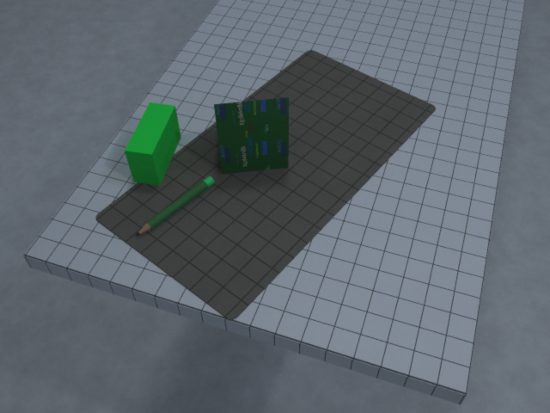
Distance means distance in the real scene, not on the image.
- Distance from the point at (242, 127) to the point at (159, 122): 12.0 centimetres
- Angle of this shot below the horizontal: 50 deg
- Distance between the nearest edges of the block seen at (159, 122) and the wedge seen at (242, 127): 5.4 centimetres
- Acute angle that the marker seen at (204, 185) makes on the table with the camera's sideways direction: 47 deg
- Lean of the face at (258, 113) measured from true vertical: 0 deg
